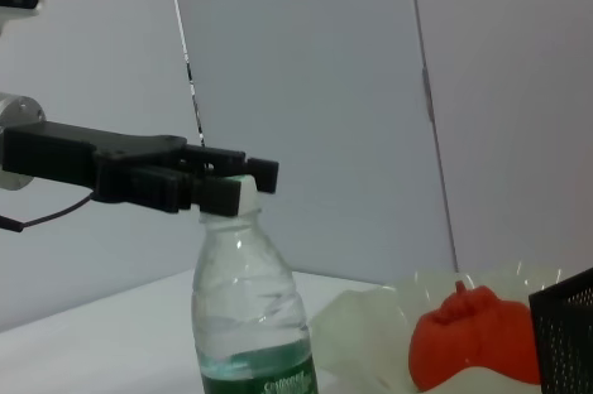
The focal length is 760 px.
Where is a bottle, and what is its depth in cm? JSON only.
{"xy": [249, 318], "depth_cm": 37.3}
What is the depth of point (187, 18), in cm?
97.3
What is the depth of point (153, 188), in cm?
38.3
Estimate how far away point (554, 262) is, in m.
0.608
